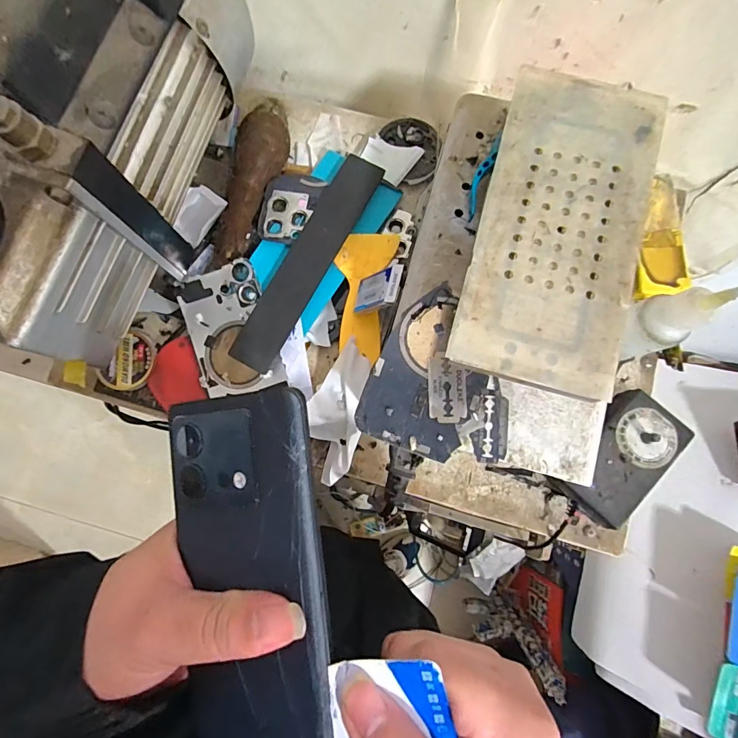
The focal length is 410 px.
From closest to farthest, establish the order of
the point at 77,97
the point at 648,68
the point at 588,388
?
1. the point at 588,388
2. the point at 77,97
3. the point at 648,68

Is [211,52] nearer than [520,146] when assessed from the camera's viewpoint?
No

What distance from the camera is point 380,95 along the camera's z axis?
0.426 metres

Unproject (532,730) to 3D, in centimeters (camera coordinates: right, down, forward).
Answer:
(5.8, 12.9, 14.7)

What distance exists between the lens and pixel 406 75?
39.5cm

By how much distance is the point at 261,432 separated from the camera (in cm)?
17.1

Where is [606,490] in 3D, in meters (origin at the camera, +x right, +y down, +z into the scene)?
(0.161, 0.082, 0.279)

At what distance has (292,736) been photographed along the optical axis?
15.8 centimetres

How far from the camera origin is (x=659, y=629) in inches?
28.54

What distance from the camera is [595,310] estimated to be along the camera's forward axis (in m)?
0.201

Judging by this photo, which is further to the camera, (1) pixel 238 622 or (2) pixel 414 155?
(2) pixel 414 155

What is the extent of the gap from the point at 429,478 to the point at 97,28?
338mm

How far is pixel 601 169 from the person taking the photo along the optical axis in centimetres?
21.4

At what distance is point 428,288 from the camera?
259 millimetres

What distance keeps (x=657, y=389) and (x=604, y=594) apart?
0.396 m

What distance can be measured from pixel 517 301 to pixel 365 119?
0.263 m

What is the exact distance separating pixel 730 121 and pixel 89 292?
502 mm

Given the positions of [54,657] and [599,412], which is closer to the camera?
[54,657]

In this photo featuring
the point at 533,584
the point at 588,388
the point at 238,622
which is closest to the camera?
the point at 238,622

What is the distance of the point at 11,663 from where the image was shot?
0.528ft

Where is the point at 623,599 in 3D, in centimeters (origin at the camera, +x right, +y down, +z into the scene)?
(45.5, 41.3, 73.9)

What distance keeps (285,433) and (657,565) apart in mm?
876

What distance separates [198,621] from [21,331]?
166 mm
